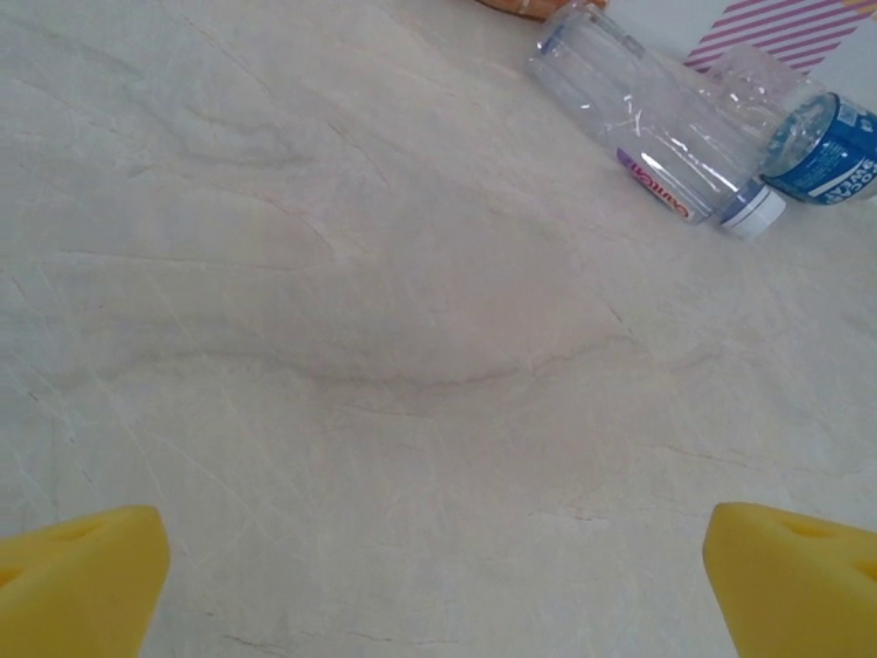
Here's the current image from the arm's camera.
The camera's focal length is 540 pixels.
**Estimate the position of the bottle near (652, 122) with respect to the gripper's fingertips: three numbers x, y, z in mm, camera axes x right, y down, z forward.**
(132, -160, 227)

